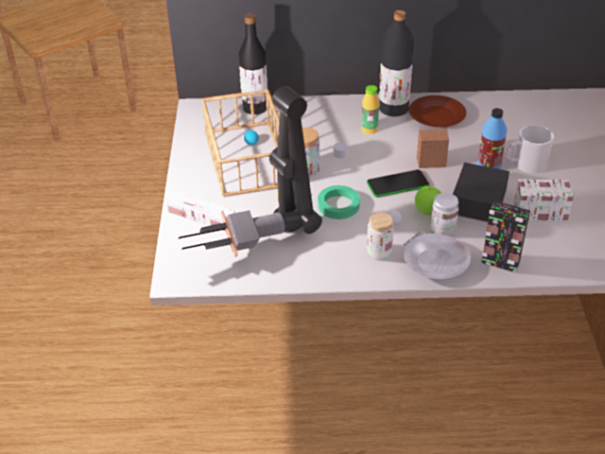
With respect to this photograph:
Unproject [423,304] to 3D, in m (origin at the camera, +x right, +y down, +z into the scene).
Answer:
(0.429, 0.274, 3.149)

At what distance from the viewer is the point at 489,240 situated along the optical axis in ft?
6.781

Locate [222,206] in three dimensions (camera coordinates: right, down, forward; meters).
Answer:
(-0.202, -0.051, 2.232)

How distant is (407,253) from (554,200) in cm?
39.6

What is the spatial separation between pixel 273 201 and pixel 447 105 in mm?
660

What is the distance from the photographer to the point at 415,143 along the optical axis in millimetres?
2488

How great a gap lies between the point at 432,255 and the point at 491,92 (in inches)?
30.17

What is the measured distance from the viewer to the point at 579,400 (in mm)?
2822

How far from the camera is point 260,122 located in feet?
8.382

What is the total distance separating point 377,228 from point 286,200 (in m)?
0.243

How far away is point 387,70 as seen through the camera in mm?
2497

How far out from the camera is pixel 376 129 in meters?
2.524

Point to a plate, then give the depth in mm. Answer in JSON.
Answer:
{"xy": [437, 255], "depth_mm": 2136}

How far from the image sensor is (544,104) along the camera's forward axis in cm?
262.4

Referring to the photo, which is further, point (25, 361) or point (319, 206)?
point (25, 361)

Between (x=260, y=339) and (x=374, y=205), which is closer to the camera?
(x=374, y=205)

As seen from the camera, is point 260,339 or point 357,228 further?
point 260,339

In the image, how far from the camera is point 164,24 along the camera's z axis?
4711 mm
